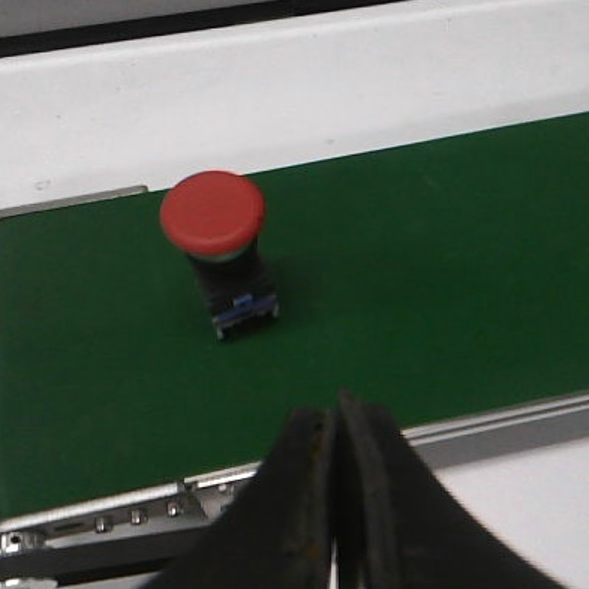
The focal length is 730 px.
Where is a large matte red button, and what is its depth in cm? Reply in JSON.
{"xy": [213, 213], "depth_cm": 26.2}
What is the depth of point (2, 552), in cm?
28.1
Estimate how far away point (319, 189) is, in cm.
36.4
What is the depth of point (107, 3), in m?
0.495
